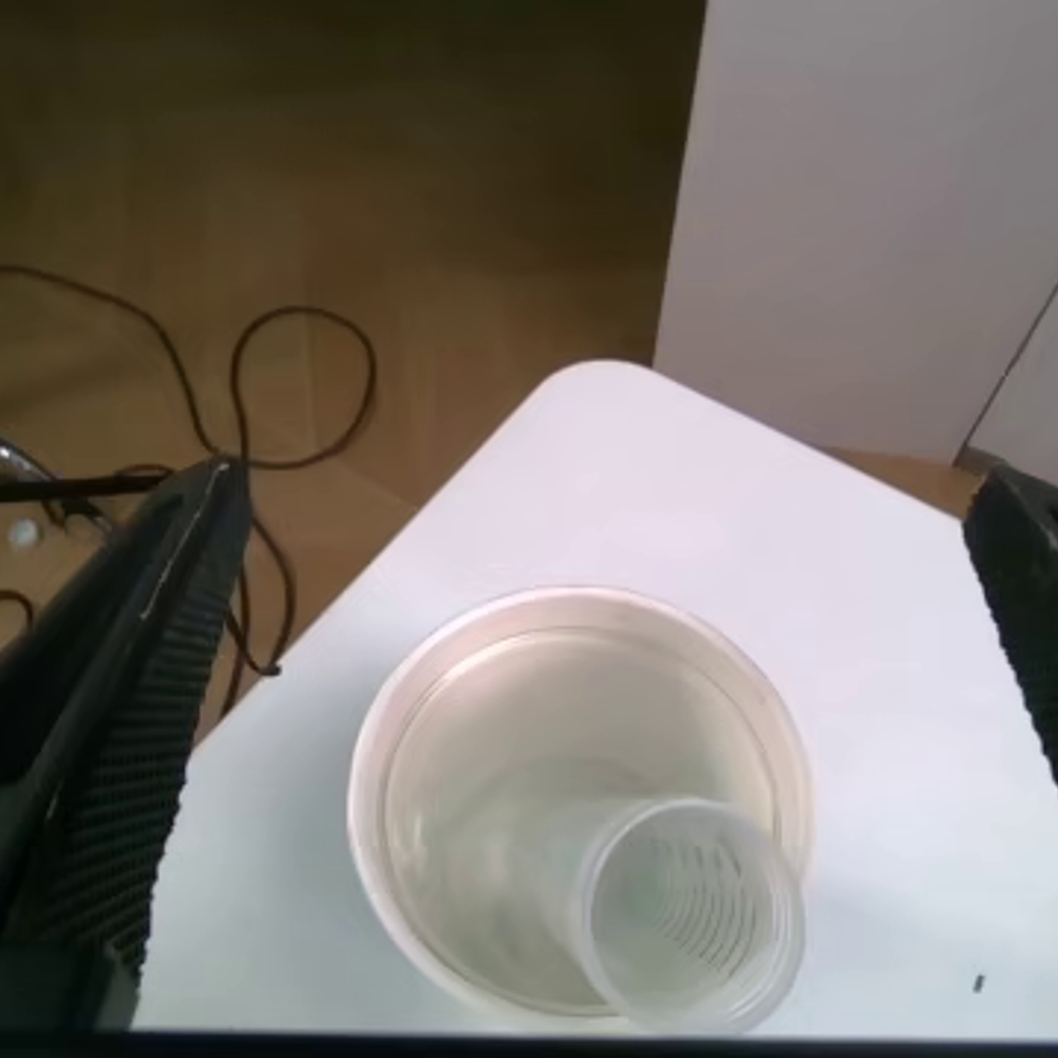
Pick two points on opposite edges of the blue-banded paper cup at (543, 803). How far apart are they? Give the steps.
True span ≈ 7.7 cm
Edge pixels: (350, 787), (813, 827)
Span in pixels = sqrt((813 - 350)^2 + (827 - 787)^2) = 465 px
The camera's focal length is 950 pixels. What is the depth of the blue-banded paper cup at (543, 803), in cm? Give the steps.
Distance from the camera = focal length * true span / span in pixels = 950 * 7.7 / 465 = 15.7 cm
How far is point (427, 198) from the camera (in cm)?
164.6
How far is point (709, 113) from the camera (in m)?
0.90
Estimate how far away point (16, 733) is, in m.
0.08
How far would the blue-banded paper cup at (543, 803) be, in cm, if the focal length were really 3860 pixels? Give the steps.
Distance from the camera = focal length * true span / span in pixels = 3860 * 7.7 / 465 = 63.9 cm
